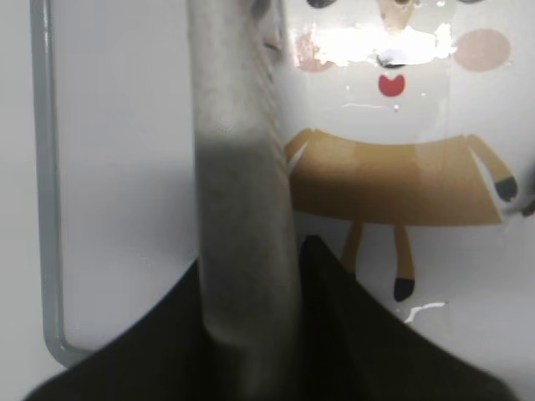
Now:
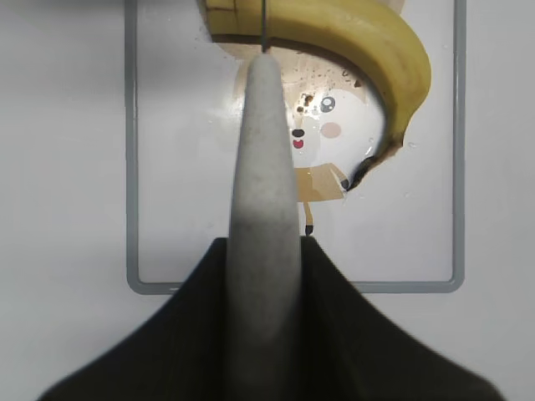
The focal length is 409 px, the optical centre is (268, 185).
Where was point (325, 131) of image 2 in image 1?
[466, 54]
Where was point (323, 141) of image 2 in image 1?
[457, 79]
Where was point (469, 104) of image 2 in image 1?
out of view
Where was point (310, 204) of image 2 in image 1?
[411, 231]
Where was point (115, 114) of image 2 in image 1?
[16, 23]
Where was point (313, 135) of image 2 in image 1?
[433, 64]
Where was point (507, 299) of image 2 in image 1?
out of view
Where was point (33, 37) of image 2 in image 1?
out of view
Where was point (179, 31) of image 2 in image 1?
out of view
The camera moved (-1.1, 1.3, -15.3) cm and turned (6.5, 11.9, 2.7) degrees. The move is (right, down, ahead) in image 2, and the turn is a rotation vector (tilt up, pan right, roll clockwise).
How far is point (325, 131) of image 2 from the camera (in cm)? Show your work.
Match in image 1: (466, 54)
Lens distortion: small
With the camera's turn undone = (466, 54) rotated by (-6.5, -11.9, -2.7) degrees = (361, 105)
Parallax in x = 361 - 325 = 36 px
Pixels from centre = 361 - 268 = 93 px
Depth = (focal length × move right - pixels from centre × move ahead) / parallax = (409 × (-1.1) - 93 × (-15.3)) / 36 = (-449.9 - (-1422.9)) / 36 = 973 / 36 = 27.0 cm
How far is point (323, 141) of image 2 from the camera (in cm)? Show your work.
Match in image 1: (457, 79)
Lens distortion: small
With the camera's turn undone = (457, 79) rotated by (-6.5, -11.9, -2.7) degrees = (355, 127)
Parallax in x = 355 - 323 = 32 px
Pixels from centre = 355 - 268 = 87 px
Depth = (focal length × move right - pixels from centre × move ahead) / parallax = (409 × (-1.1) - 87 × (-15.3)) / 32 = (-449.9 - (-1331.1)) / 32 = 881.2 / 32 = 27.5 cm
